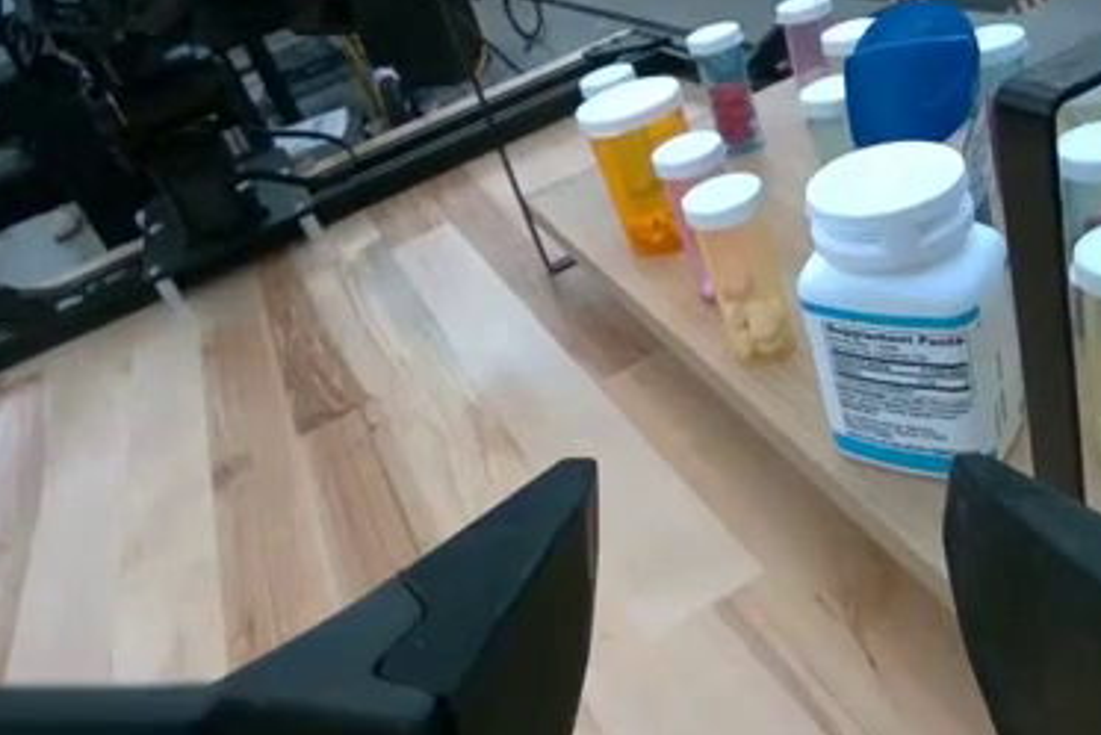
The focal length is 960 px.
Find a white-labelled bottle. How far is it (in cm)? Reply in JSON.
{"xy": [901, 305], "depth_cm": 23.1}
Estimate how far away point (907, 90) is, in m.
0.281
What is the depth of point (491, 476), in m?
0.398
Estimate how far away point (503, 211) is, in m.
0.645
